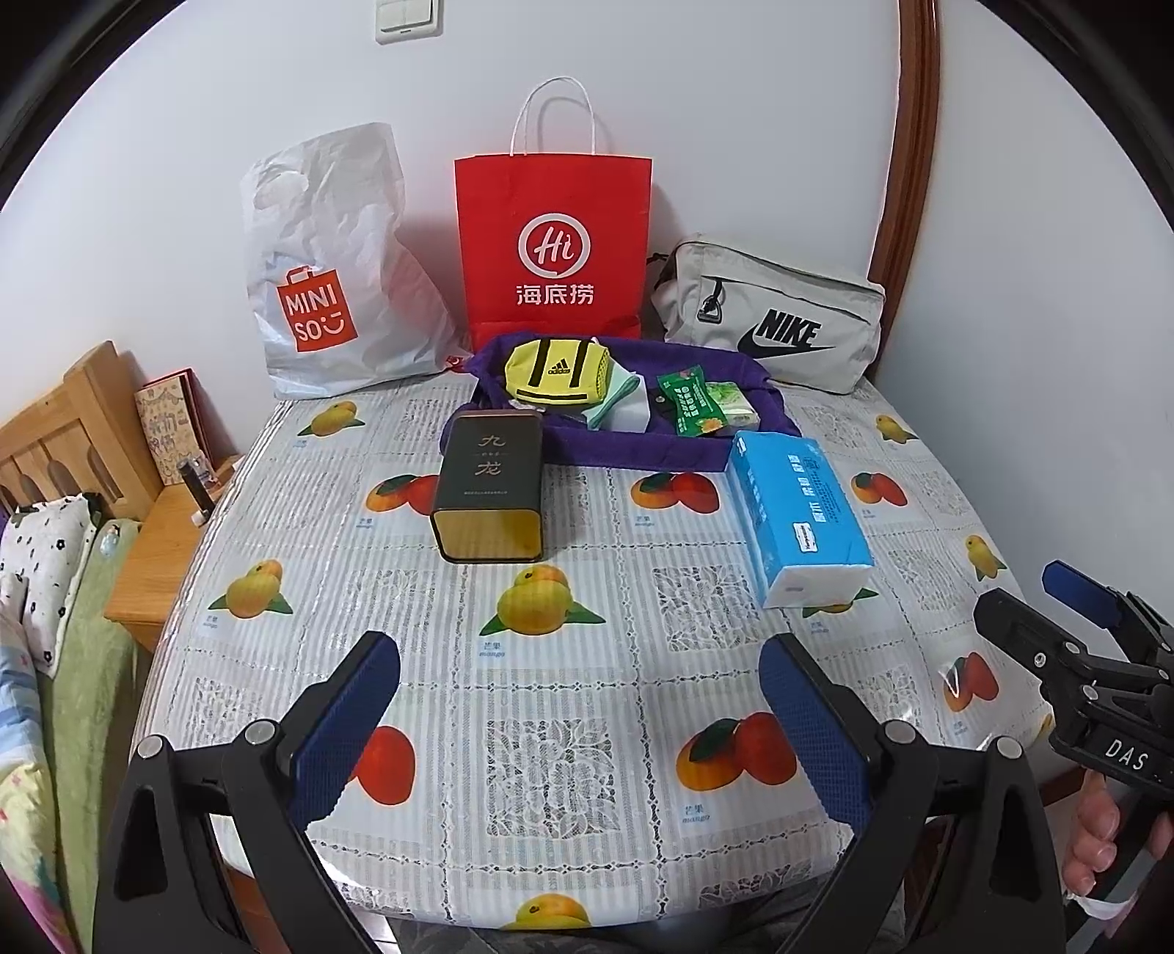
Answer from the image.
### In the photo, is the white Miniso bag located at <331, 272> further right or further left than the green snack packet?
Left.

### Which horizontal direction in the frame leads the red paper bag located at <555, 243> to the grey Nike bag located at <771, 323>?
Right.

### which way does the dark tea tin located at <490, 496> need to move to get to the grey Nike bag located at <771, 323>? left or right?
Right.

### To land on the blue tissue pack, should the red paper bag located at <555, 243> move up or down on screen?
Down.

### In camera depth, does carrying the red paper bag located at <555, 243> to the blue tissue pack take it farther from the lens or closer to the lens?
Closer.

